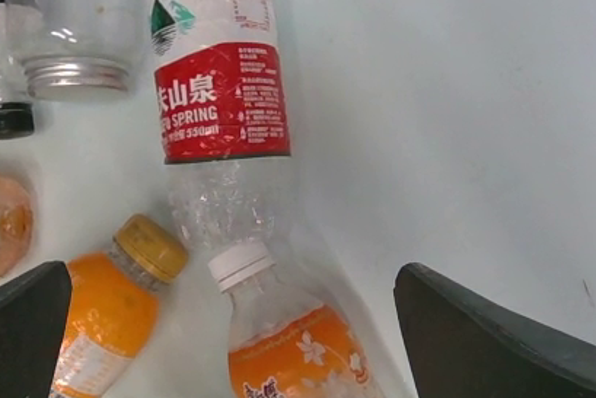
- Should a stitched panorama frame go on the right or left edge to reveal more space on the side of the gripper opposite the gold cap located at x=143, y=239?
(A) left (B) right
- (B) right
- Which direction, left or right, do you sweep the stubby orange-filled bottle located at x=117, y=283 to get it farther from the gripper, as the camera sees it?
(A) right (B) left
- (B) left
